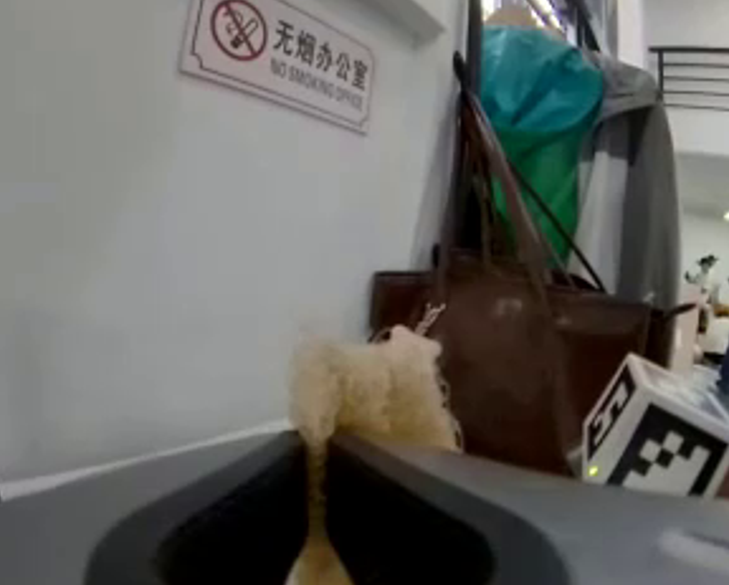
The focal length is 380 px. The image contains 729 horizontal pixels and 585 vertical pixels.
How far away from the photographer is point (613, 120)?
1.803ft

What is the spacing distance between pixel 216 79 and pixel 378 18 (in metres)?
0.260

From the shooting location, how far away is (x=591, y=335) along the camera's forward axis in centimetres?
39.8

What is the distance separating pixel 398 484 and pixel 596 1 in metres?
3.828

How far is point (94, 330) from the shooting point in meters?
0.274

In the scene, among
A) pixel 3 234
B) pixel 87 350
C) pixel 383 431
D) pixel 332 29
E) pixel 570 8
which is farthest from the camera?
pixel 570 8

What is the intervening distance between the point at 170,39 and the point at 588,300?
0.492 metres

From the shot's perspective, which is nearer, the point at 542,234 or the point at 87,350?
the point at 87,350

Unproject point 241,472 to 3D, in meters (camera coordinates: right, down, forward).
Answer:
(-0.027, 0.043, 0.083)

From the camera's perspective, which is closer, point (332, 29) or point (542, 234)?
point (332, 29)

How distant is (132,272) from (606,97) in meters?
0.728

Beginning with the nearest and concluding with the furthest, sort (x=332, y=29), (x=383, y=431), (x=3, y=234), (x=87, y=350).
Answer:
(x=383, y=431) < (x=3, y=234) < (x=87, y=350) < (x=332, y=29)

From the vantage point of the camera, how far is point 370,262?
522 millimetres

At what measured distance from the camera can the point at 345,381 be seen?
0.118 metres

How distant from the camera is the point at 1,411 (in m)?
0.222

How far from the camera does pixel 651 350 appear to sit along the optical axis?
0.377 meters

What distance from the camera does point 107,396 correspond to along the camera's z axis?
11.54 inches

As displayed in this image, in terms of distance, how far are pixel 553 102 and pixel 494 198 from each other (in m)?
0.229

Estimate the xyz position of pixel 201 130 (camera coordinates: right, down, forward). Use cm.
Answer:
(-14.6, -14.7, 30.4)

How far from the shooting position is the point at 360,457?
0.320ft

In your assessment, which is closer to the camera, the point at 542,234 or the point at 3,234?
the point at 3,234

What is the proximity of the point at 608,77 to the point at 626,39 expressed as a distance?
395.4 cm

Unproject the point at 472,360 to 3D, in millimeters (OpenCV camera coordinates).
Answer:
(132, 84, 471)
